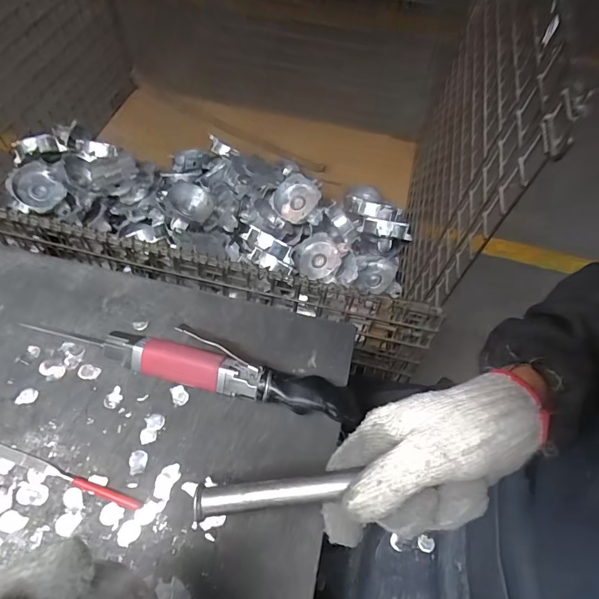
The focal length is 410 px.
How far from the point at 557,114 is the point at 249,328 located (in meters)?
0.43

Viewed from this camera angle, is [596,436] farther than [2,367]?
No

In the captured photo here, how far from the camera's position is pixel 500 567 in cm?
30.7

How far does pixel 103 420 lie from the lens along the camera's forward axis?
356mm

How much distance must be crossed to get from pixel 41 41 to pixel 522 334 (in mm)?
1539

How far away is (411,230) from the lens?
1282 mm

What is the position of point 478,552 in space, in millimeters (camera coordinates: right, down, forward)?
(141, 200, 330)

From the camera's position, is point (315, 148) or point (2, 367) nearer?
point (2, 367)

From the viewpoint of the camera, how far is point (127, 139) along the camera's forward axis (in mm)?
1487

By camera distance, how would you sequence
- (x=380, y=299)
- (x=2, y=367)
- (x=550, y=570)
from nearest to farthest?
(x=550, y=570) < (x=2, y=367) < (x=380, y=299)

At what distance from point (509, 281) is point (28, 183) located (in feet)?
5.22

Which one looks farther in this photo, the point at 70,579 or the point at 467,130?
the point at 467,130

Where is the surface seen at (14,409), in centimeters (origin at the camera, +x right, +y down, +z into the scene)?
(-25.3, 9.8, 35.4)

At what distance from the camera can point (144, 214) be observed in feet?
3.83

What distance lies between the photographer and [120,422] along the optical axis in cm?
35.6

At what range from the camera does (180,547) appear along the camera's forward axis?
0.31 metres

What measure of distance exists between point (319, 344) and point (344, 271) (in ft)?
2.56

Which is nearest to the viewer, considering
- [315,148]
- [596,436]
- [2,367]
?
[596,436]

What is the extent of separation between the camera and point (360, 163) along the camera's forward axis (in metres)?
1.54

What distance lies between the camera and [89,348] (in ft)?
1.28

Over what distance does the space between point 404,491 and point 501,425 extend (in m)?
0.07

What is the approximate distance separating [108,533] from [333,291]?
0.57m

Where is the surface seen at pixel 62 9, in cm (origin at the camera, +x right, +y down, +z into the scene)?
(-74.9, -91.5, 128.5)
